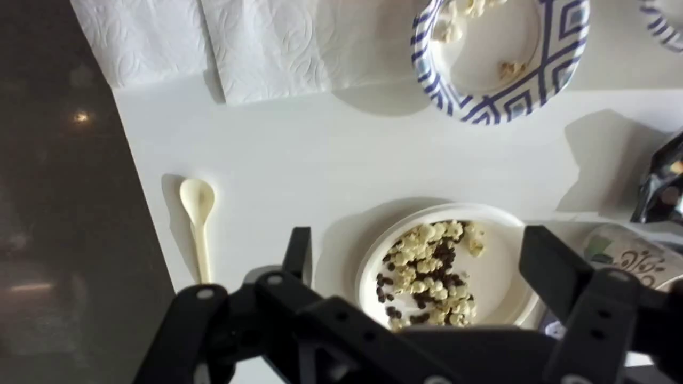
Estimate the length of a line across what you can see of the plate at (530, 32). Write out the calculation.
Real size ≈ 14.2 cm
Opposite edges: (412, 62), (578, 62)
Apparent size = 578 − 412 = 166 px
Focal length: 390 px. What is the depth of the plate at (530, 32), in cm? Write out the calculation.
Depth = focal length × real size / apparent size = 390 × 14.2 / 166 = 33.4 cm
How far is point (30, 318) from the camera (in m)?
1.371
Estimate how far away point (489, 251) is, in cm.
45.2
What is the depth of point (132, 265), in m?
1.296
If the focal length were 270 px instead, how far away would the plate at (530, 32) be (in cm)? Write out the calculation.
Depth = focal length × real size / apparent size = 270 × 14.2 / 166 = 23.1 cm
